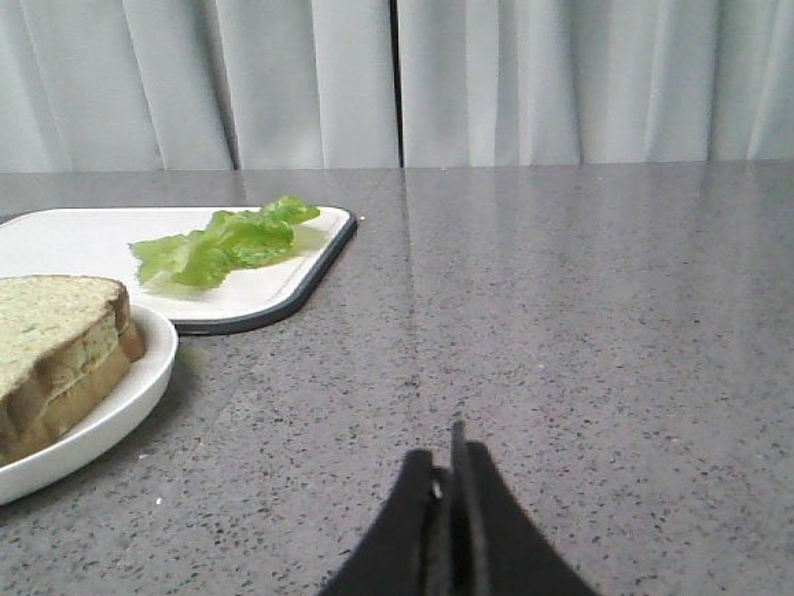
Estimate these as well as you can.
Camera view: the plate seen at [142, 394] left or right of the gripper? left
Forward distance along the approach axis, fingertips to the plate seen at [142, 394] in centimeters? 15.7
How far in front of the end effector tip, along its axis, is the bread seen at [72, 342] in centimeters? 17.2
Which way is the bread seen at [72, 342] from the fingertips, left or right, and how far in centimeters? 16.1 to the left
